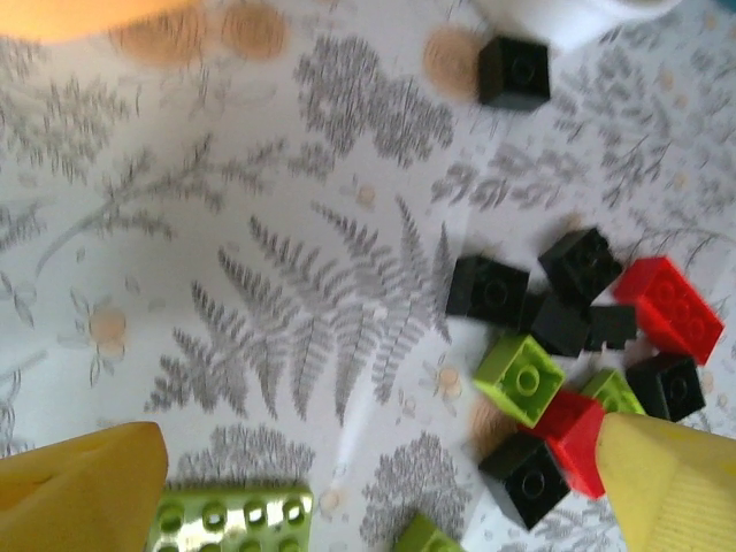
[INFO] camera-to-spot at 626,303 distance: 260 mm
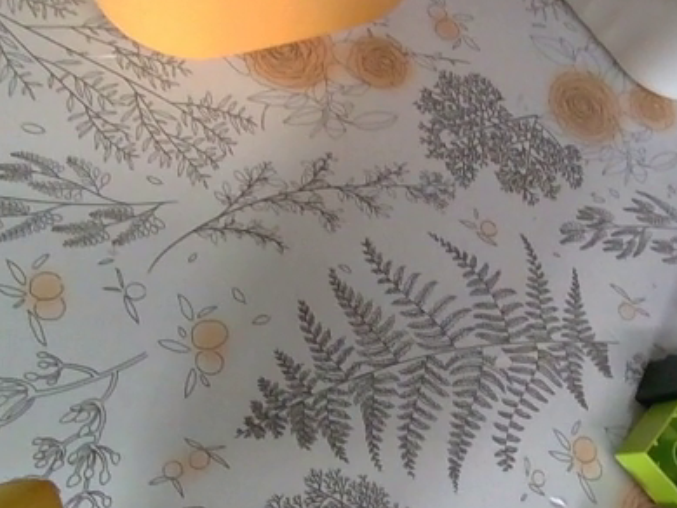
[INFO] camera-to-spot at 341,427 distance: 248 mm
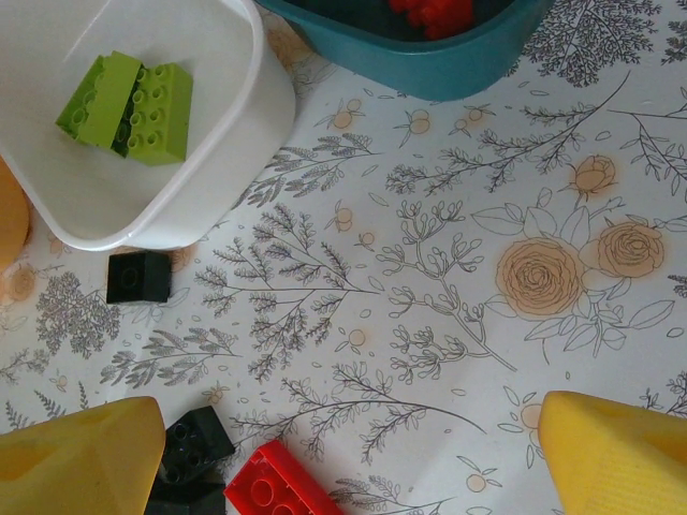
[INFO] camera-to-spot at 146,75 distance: 283 mm
